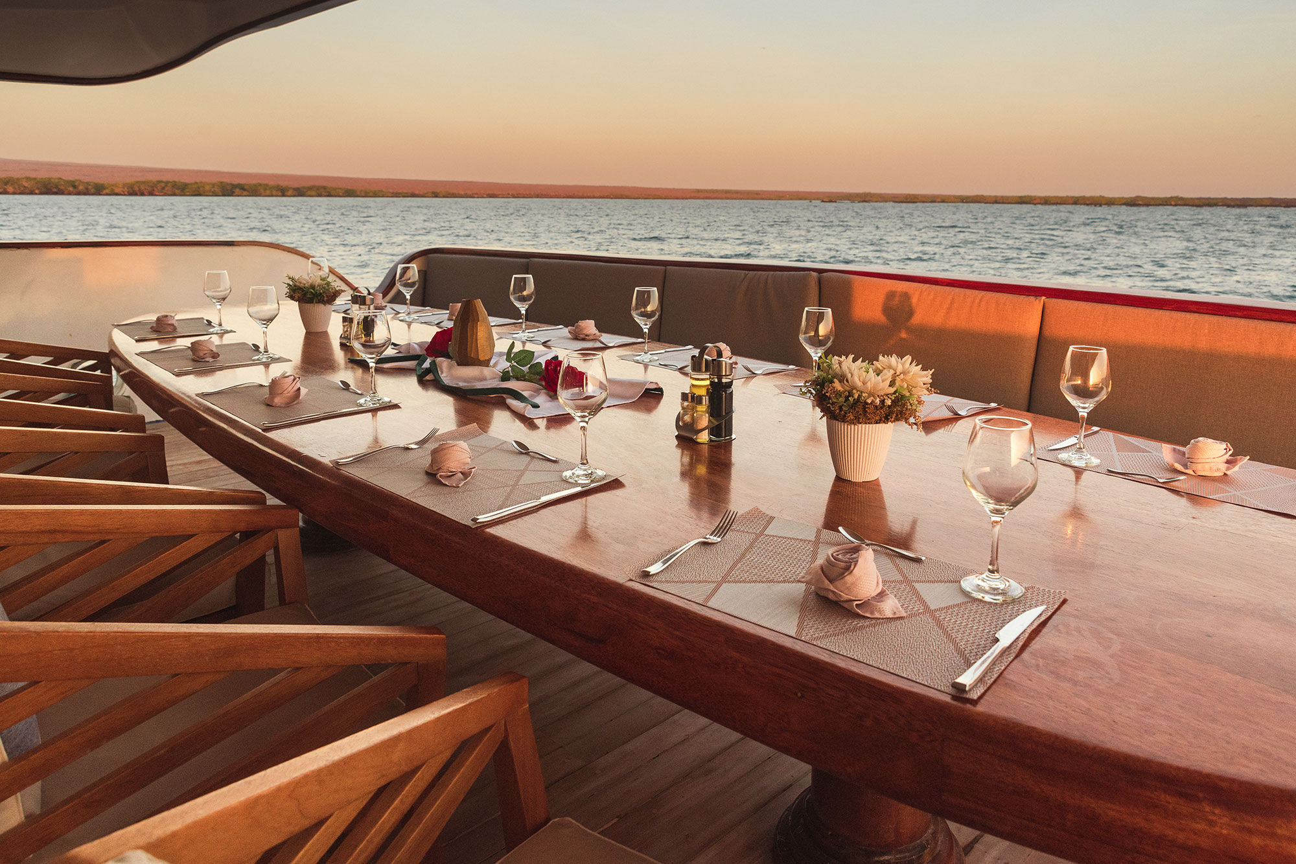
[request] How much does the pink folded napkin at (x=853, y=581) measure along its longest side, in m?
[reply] 0.106 m.
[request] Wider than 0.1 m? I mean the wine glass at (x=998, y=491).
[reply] No.
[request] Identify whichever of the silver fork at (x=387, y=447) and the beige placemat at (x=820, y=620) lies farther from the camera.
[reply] The silver fork.
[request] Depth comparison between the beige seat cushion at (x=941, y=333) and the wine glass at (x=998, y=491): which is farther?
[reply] The beige seat cushion.
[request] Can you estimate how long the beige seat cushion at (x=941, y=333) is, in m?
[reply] 0.722 m.
